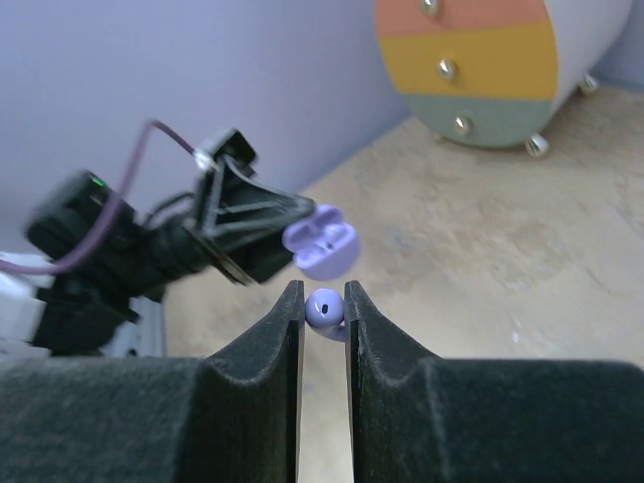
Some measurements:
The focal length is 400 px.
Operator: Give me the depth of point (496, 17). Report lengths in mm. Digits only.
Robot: 373
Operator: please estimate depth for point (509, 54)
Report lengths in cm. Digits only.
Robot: 39.2
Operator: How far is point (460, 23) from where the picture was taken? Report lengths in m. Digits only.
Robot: 0.404
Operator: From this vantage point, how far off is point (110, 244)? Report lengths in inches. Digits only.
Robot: 13.0
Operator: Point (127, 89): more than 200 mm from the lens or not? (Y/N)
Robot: Y
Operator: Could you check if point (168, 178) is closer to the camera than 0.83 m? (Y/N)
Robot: Y
